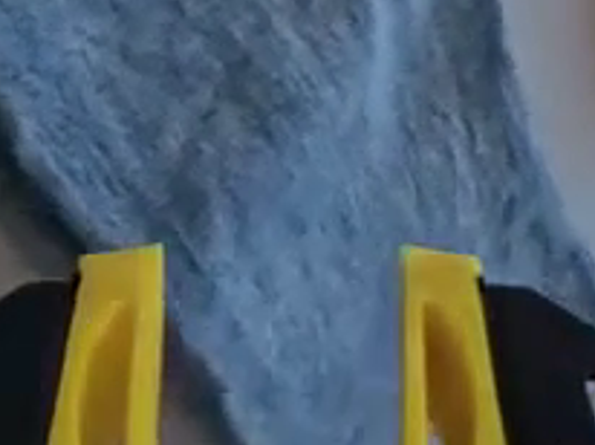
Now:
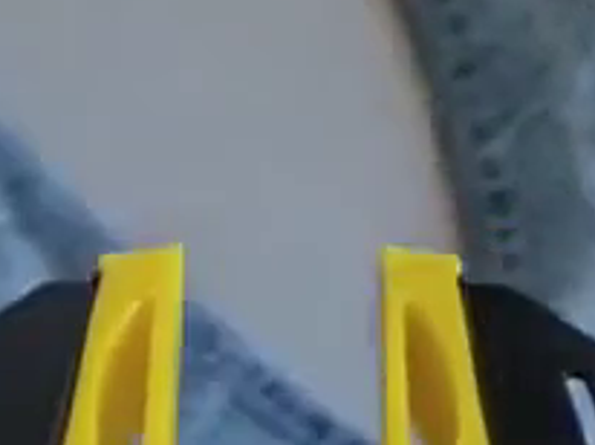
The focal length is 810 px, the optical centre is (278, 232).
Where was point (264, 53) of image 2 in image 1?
out of view
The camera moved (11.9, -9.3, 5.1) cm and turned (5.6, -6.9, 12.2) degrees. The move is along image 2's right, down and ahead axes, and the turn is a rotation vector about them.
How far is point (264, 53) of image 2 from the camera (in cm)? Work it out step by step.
In image 1: out of view, so can't triangulate
Estimated depth ≈ 30.3 cm
